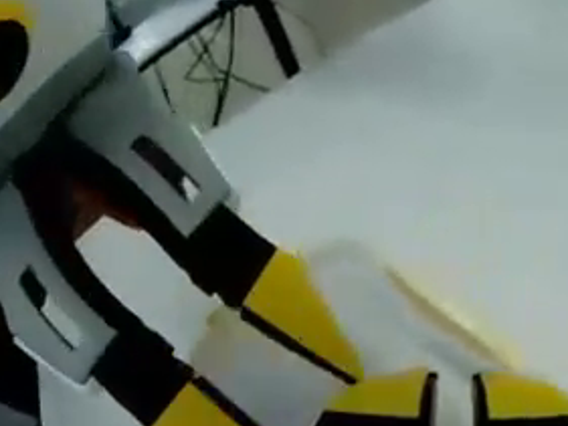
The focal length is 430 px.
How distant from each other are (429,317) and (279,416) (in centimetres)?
10.6

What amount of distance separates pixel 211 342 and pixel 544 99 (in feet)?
1.108

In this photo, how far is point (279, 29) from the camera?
2.508ft

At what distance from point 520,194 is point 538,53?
8.82 inches

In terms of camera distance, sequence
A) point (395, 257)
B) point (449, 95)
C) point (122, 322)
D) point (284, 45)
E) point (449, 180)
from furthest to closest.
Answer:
1. point (284, 45)
2. point (449, 95)
3. point (449, 180)
4. point (395, 257)
5. point (122, 322)

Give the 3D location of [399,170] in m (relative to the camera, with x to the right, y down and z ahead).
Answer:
(0.092, -0.034, 0.333)

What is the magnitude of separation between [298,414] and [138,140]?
6.79 inches

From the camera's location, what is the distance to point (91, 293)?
118 millimetres

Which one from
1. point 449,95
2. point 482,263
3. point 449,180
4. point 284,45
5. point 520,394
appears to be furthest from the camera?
point 284,45

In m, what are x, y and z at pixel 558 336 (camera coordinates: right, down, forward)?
(0.134, 0.067, 0.178)

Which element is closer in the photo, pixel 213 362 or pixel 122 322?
pixel 122 322

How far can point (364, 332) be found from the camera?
0.244 metres

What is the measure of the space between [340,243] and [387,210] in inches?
1.65

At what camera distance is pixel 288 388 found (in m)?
0.242

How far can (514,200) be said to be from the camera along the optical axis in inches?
10.02

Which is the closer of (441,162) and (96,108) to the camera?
(96,108)

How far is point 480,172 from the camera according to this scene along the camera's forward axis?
0.289m

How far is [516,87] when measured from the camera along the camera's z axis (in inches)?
13.54

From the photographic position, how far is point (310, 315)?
12.6cm

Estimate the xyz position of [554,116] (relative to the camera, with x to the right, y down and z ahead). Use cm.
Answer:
(21.7, -8.0, 29.2)

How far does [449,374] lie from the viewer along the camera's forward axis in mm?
199

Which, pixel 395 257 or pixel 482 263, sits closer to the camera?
pixel 482 263

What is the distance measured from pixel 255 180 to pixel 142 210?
298 mm
